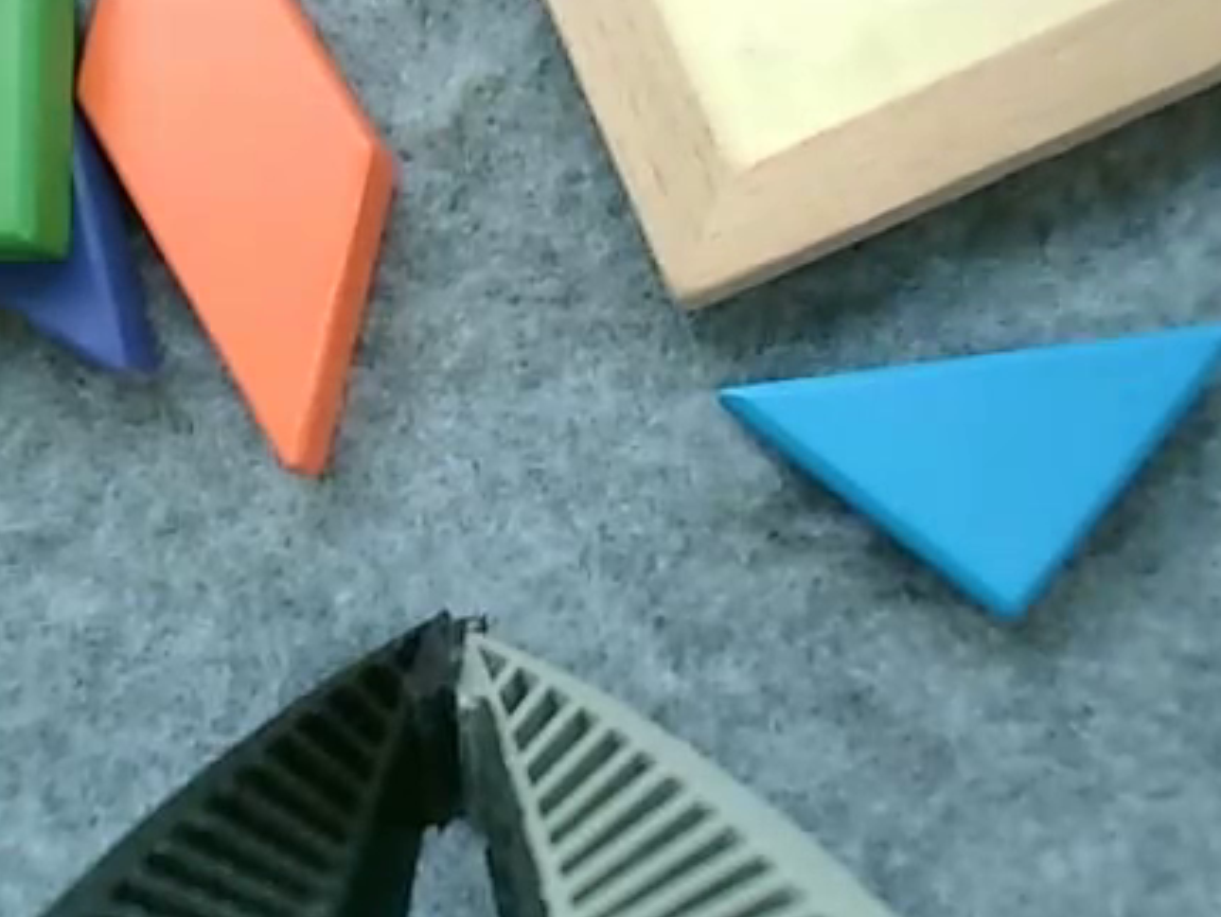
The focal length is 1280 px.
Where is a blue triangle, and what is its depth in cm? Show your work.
Pixel: (998, 441)
Edges: (981, 355), (1015, 614)
Apparent size = √((1015 - 981)² + (614 - 355)²) = 261 px
Actual size ≈ 2.3 cm
Distance = focal length × actual size / apparent size = 1280 × 2.3 / 261 = 11.3 cm
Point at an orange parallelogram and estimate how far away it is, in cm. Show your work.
Pixel: (231, 129)
Edges: (129, 193), (339, 74)
Apparent size = √((339 - 129)² + (193 - 74)²) = 241 px
Actual size ≈ 2.5 cm
Distance = focal length × actual size / apparent size = 1280 × 2.5 / 241 = 13.3 cm
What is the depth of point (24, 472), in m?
0.140
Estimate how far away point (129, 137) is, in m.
0.131
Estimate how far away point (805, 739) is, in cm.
12.3
